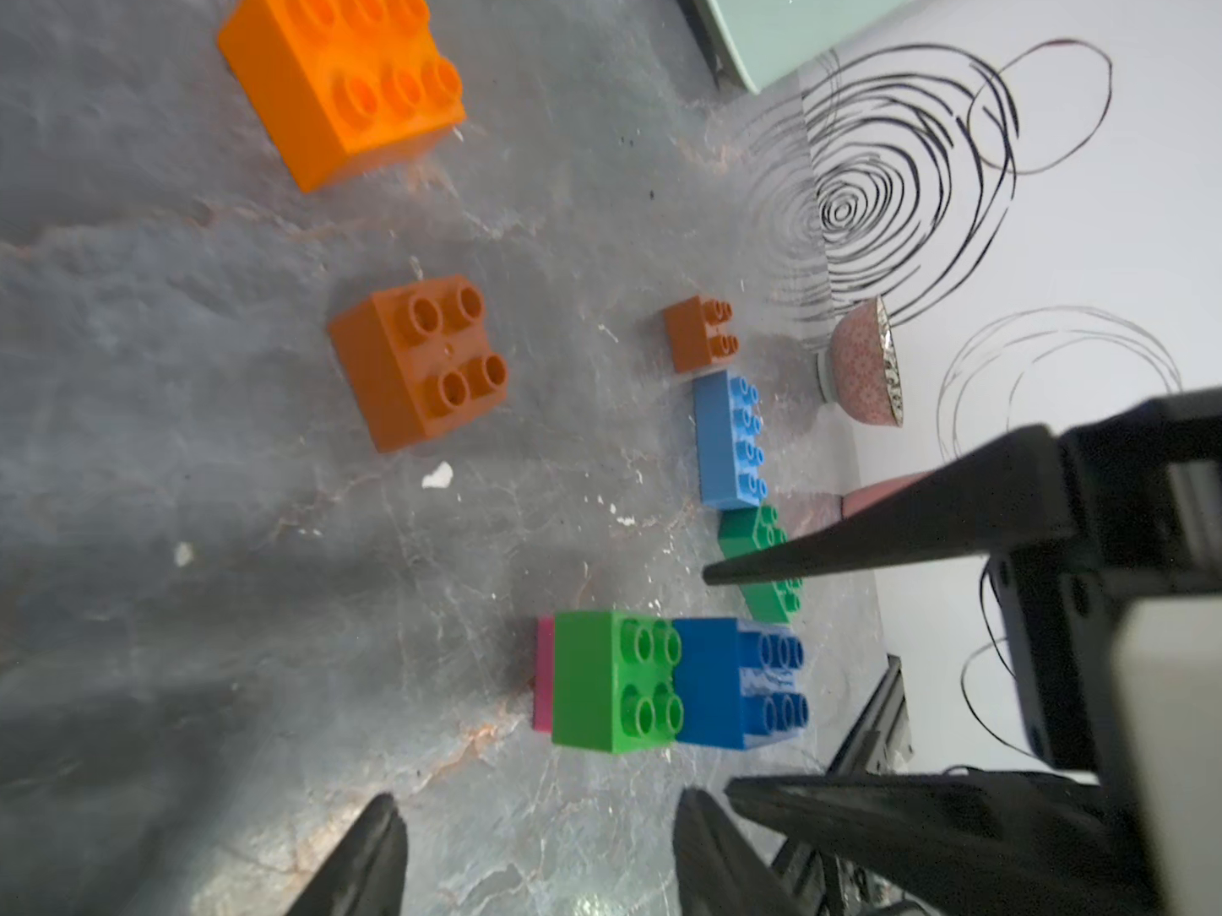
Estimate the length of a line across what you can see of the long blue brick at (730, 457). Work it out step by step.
True size: about 6.7 cm
Opposite edges: (724, 370), (735, 508)
Apparent size = sqrt((735 - 724)^2 + (508 - 370)^2) = 138 px
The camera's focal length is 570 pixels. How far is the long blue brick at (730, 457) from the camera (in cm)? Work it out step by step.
Depth = focal length * true size / apparent size = 570 * 6.7 / 138 = 27.7 cm
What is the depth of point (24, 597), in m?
0.09
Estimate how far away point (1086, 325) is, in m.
0.57
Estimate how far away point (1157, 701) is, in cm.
4.9
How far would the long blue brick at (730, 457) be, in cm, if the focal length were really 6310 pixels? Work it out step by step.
Depth = focal length * true size / apparent size = 6310 * 6.7 / 138 = 306.4 cm
